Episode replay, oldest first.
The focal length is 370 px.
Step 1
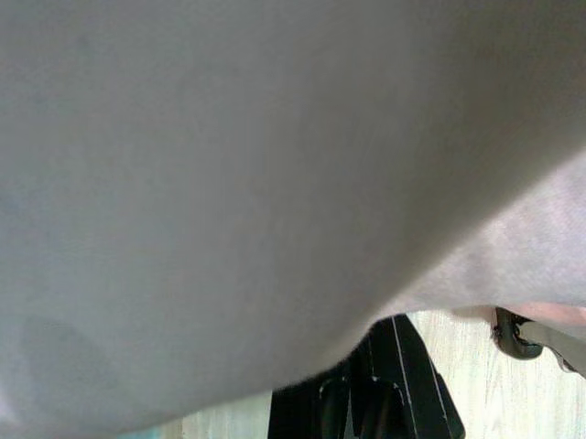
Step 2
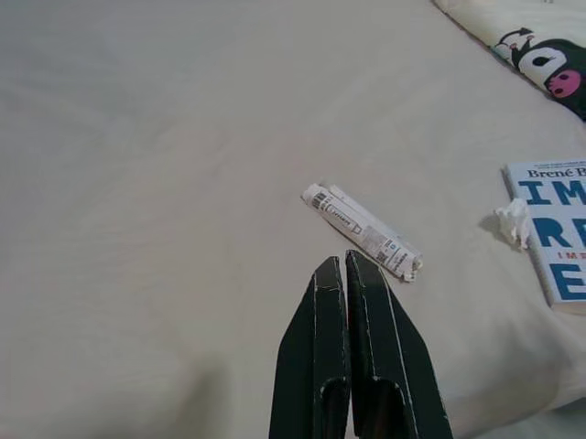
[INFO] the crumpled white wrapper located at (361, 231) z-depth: 38.0 cm
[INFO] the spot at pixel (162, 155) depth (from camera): 47.1 cm
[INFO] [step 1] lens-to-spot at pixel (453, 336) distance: 62.0 cm
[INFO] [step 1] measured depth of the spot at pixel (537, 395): 60.9 cm
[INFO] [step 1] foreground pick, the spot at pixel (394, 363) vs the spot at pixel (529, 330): the spot at pixel (394, 363)
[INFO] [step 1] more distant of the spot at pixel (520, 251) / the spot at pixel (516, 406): the spot at pixel (516, 406)
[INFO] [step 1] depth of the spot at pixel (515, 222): 6.7 cm
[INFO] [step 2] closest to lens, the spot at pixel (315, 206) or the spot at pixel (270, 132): the spot at pixel (315, 206)
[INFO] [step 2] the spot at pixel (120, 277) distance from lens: 35.7 cm
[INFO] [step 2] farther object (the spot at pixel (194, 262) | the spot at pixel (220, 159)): the spot at pixel (220, 159)
